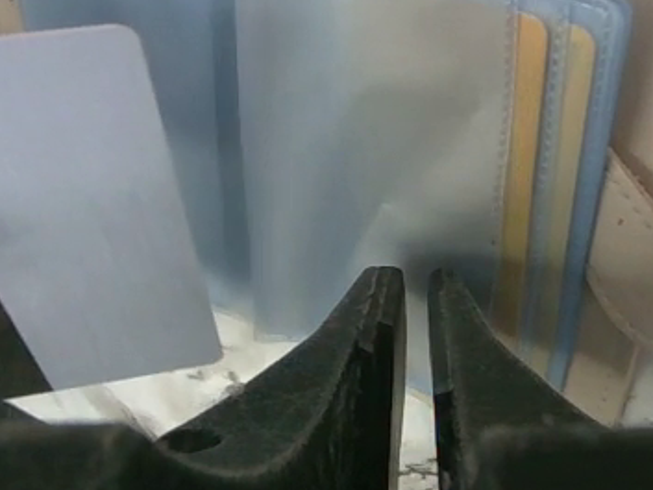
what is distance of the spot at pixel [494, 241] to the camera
About 13.6 cm
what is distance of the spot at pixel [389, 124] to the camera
About 13.8 cm
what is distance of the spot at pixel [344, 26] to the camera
About 13.3 cm
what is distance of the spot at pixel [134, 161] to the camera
About 13.2 cm
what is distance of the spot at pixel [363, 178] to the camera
About 14.8 cm
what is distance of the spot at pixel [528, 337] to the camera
About 14.3 cm
